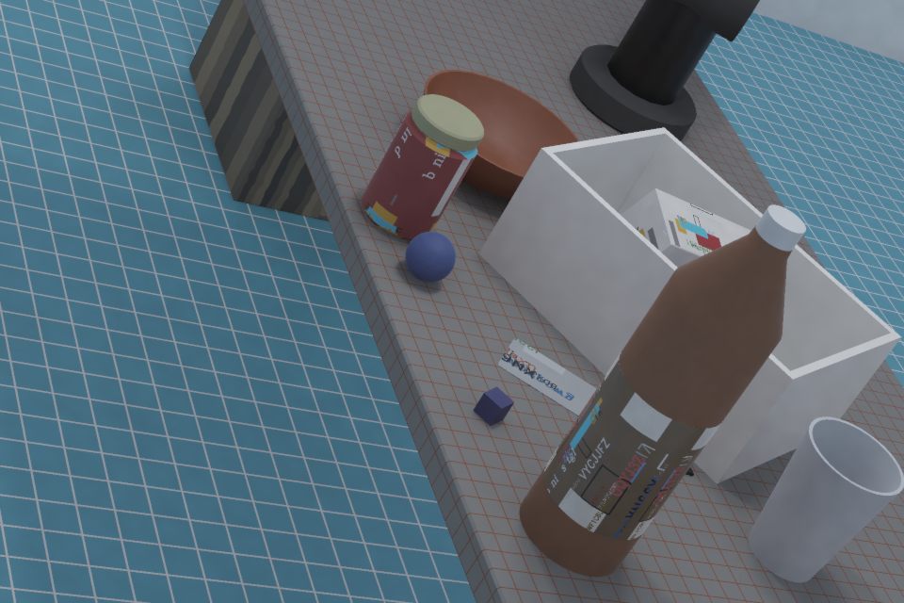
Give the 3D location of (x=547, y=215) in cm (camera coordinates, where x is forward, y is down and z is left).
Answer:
(173.5, -7.5, -8.3)

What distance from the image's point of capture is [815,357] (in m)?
1.814

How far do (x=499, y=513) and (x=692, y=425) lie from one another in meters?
0.175

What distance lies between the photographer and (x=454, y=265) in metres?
1.700

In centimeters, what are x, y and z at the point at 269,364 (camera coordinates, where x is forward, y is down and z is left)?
(273.2, 8.5, 24.8)

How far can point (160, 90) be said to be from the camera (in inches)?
124.71

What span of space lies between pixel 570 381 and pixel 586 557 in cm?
24.6

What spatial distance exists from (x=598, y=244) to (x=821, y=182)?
2504 millimetres

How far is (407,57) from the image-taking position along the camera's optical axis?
79.95 inches

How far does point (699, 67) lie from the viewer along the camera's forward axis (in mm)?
4302

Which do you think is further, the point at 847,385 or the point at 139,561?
the point at 139,561

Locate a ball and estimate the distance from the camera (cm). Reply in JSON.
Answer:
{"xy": [430, 256], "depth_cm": 167.8}

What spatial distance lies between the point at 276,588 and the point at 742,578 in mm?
924

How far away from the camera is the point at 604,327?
5.633ft

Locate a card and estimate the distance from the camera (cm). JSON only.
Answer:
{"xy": [546, 377], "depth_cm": 167.7}

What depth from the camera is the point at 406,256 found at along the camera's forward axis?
5.555 ft

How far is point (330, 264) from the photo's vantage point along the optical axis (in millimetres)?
3002

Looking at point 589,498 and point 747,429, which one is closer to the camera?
point 589,498

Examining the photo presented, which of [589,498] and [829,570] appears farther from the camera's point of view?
[829,570]
